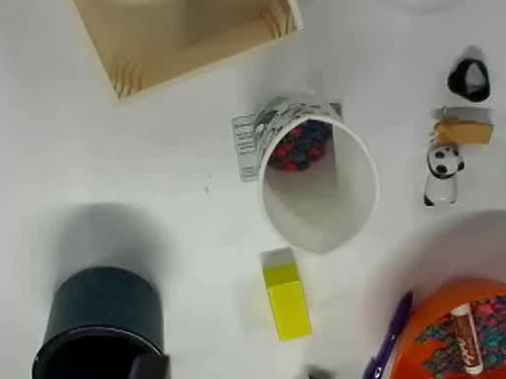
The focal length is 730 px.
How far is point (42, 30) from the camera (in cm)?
49.8
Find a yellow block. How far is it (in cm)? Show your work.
Position in the image: (282, 280)
Edges: (279, 266), (296, 337)
Span in pixels = √((296 − 279)² + (337 − 266)²) = 73 px
Physical span ≈ 6.6 cm
Depth = focal length × physical span ÷ span in pixels = 730 × 6.6 ÷ 73 = 66.0 cm
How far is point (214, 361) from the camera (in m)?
0.673
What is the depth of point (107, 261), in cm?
60.5
